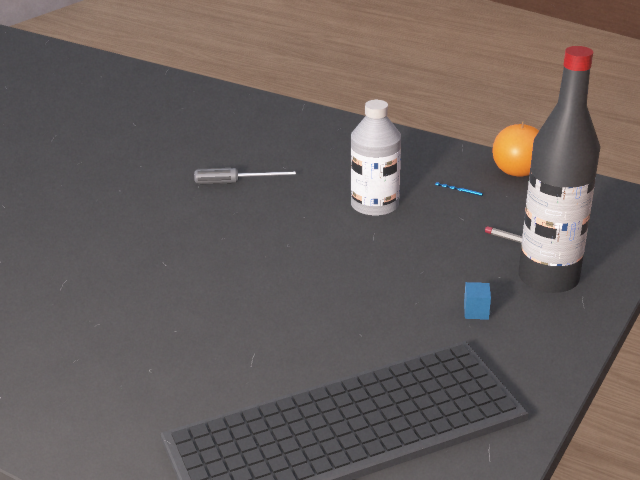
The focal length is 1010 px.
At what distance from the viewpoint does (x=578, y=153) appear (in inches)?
44.63

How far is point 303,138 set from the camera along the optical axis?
5.196 ft

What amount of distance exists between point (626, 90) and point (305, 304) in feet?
7.91

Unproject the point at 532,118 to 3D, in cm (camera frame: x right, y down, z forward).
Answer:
(66.9, -38.3, 317.3)

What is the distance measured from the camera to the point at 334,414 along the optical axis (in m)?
1.04

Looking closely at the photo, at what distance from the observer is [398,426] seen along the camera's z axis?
3.365 ft

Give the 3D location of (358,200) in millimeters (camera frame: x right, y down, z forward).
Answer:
(53, -55, 1390)

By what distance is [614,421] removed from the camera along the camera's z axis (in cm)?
204.7

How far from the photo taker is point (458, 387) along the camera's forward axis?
42.24 inches

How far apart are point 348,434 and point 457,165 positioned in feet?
1.98

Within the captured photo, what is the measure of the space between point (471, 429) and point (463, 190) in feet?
1.62

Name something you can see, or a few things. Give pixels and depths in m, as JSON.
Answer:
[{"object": "bottle", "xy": [375, 162], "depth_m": 1.346}]

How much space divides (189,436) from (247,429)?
59 mm

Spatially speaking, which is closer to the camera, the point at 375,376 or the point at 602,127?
the point at 375,376

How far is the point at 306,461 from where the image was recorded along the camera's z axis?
38.94 inches

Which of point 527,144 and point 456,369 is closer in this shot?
point 456,369

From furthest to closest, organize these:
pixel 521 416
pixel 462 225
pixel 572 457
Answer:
pixel 572 457 → pixel 462 225 → pixel 521 416

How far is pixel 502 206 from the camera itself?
4.614 ft
